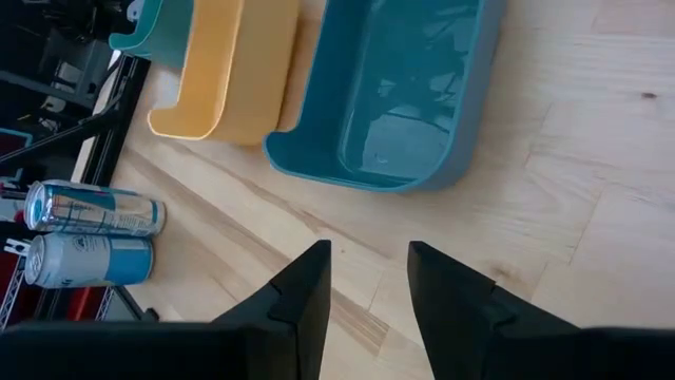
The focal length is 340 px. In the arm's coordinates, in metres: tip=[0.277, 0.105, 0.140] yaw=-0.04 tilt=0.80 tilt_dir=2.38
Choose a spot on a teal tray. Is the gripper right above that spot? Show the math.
Teal tray: at (406, 95)
Where the gripper would land: (491, 245)
Gap right in the image ≈ -0.061 m
Gap up in the image ≈ 0.121 m
Image right, in the arm's axes = (cos(yaw), sin(yaw)) = (cos(-0.04), sin(-0.04)) = (0.999, -0.040)
Image up, in the arm's axes = (-sin(yaw), cos(yaw)) = (0.040, 0.999)
Move = gap right * image right + gap up * image up = -0.061 * (0.999, -0.040) + 0.121 * (0.040, 0.999) = (-0.056, 0.123) m
Goal = tip + move = (0.277, 0.105) + (-0.056, 0.123) = (0.221, 0.228) m
Length of the move = sqrt((-0.056)^2 + 0.123^2) = 0.135 m
Lined up (within 0.02 m)? 0.135 >= 0.02, so no
